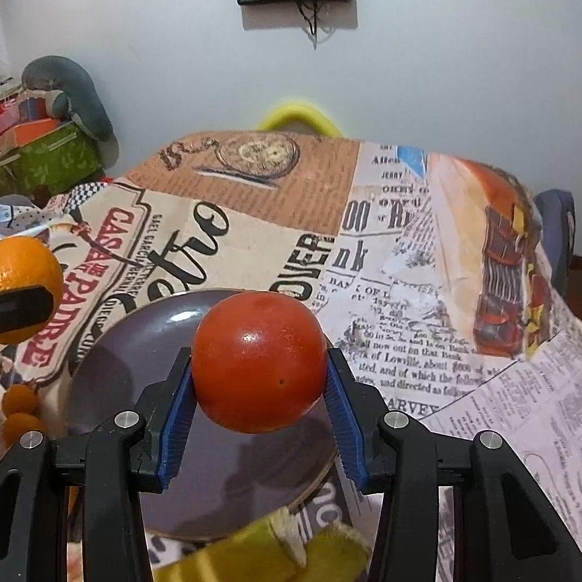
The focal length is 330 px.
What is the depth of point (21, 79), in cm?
118.0
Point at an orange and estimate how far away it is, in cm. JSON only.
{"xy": [15, 262], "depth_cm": 13.1}
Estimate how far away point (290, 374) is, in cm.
9.4
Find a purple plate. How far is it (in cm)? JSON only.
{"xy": [233, 478], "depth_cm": 16.9}
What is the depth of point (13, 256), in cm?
13.2
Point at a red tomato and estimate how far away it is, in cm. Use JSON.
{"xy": [260, 348], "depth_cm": 9.4}
